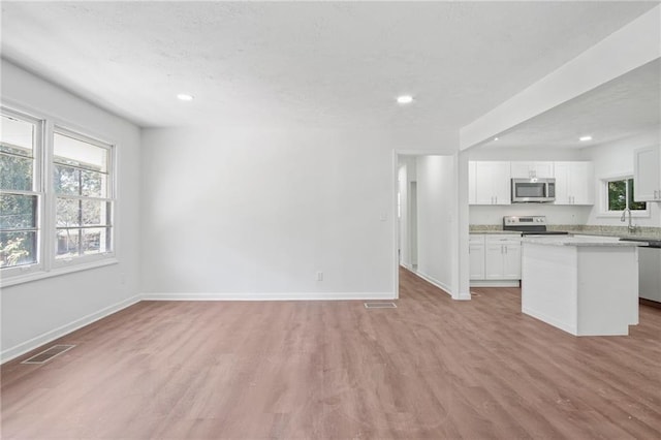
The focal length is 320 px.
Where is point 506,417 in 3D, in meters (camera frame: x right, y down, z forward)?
(1.05, 1.18, 1.90)

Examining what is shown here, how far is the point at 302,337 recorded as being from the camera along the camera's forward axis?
321 centimetres

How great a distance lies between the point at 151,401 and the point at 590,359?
3.40 metres

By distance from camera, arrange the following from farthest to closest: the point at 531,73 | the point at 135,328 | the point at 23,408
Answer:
the point at 135,328, the point at 531,73, the point at 23,408

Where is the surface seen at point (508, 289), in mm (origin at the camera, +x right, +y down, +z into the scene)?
(2992, 1171, 5375)

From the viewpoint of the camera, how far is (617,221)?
5.54m

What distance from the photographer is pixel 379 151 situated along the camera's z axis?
4.75m

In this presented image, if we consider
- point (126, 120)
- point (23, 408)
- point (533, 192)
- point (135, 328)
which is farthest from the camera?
point (533, 192)

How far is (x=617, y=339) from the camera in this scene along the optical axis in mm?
3164

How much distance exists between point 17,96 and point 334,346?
352cm

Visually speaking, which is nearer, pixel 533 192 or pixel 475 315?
pixel 475 315

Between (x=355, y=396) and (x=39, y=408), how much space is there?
1.98 meters

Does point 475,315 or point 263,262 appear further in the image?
point 263,262

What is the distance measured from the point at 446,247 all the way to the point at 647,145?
3.43 metres

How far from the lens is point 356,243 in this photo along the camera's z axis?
4723 mm

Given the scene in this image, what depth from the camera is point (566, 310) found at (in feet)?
11.0

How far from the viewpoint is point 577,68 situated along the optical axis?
2.58m

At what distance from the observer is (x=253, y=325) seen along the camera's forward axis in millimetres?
3545

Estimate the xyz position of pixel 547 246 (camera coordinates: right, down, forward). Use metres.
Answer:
(2.46, 0.30, 3.62)

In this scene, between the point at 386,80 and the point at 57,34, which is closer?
the point at 57,34

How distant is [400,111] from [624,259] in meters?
2.83

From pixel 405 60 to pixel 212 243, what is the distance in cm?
349

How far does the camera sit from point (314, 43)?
237cm
